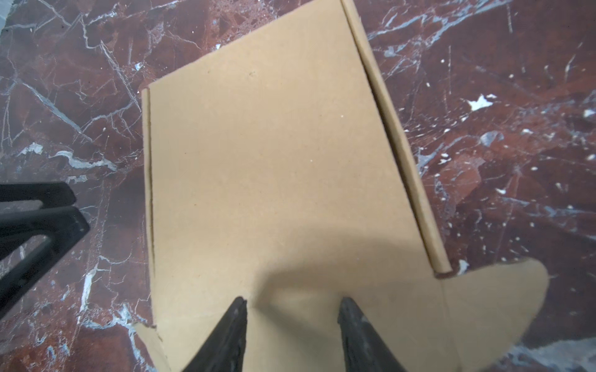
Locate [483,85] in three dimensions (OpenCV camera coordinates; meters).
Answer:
(0.128, -0.063, 0.139)

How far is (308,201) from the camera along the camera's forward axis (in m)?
0.107

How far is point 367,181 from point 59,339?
1.054 ft

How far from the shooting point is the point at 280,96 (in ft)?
0.403

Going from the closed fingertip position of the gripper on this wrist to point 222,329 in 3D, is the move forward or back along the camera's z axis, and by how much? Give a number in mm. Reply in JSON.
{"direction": "back", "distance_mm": 21}

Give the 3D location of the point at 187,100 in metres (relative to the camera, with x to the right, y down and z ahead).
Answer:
(-0.070, -0.055, 0.142)

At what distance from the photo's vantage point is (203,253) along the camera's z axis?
117 mm

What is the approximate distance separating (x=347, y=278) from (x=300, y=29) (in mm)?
134

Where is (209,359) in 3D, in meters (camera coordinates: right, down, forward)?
(-0.024, 0.048, 0.062)

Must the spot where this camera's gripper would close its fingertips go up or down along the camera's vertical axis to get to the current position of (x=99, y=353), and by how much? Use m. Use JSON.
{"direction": "down", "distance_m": 0.091}

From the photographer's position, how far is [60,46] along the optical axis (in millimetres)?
304

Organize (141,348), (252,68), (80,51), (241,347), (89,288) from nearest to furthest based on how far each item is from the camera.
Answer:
(241,347)
(252,68)
(141,348)
(89,288)
(80,51)

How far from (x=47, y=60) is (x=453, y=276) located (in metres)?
0.538

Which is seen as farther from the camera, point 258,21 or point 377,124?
point 258,21

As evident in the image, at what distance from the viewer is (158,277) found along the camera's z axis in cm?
12.1

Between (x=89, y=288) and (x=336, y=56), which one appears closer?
(x=336, y=56)

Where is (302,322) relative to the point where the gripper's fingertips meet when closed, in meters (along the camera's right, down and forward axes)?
(0.005, 0.010, 0.006)

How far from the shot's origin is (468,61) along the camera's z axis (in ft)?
0.472

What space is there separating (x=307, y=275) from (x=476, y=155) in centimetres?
12.9

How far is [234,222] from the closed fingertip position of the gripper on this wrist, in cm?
5.0

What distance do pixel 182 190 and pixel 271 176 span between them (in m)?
0.058

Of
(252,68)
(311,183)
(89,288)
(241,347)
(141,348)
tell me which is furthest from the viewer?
(89,288)

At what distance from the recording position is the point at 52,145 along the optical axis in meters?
0.267

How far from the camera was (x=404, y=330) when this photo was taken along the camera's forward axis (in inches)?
3.65

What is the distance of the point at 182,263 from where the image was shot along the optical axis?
0.391 ft

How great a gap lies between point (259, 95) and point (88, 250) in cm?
23.9

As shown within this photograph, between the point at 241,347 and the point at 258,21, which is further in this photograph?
the point at 258,21
